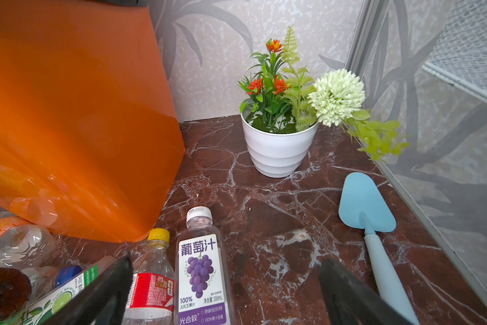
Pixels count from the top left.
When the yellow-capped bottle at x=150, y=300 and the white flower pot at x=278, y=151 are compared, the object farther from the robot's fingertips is the white flower pot.
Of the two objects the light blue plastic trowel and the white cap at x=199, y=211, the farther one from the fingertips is the light blue plastic trowel.
